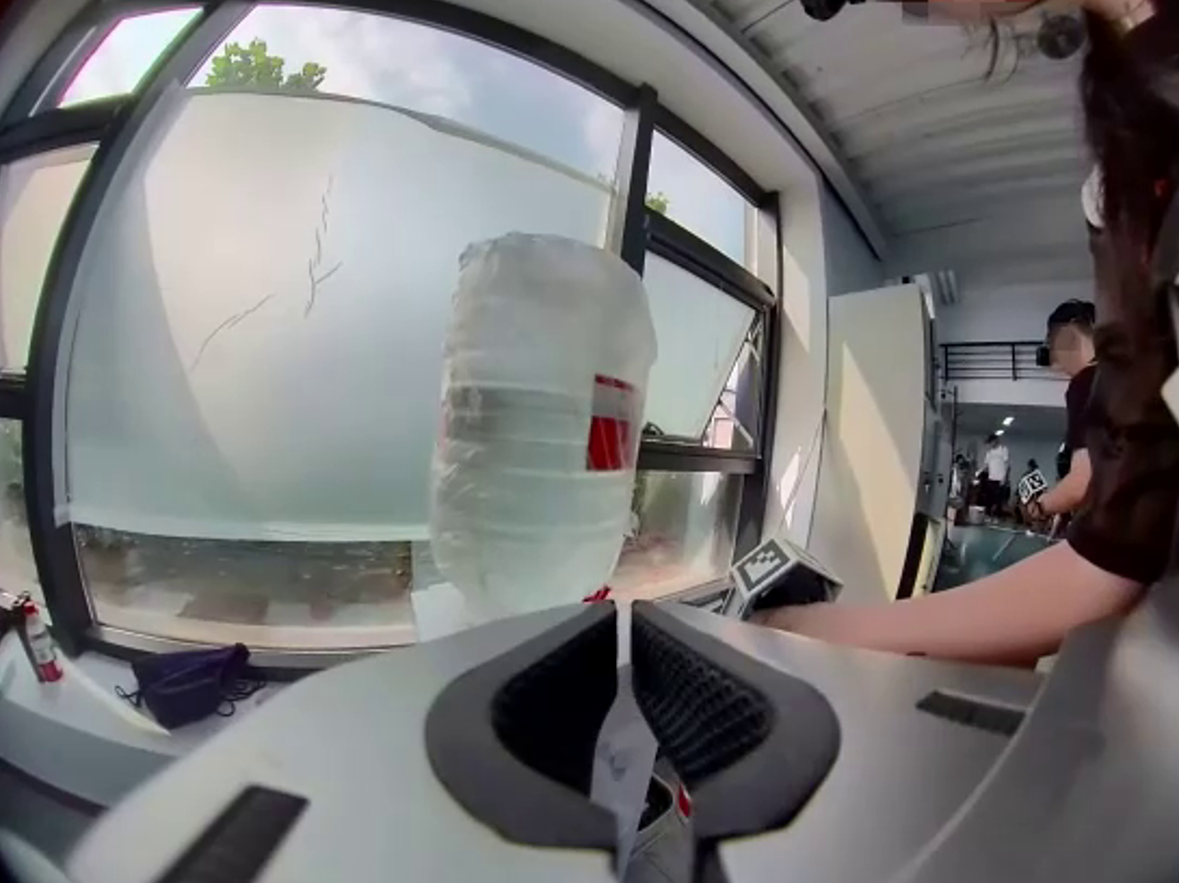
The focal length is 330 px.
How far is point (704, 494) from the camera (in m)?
1.516
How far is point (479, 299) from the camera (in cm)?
30.2
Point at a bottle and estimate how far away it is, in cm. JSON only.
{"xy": [544, 425], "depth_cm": 30.8}
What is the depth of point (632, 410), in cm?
38.1
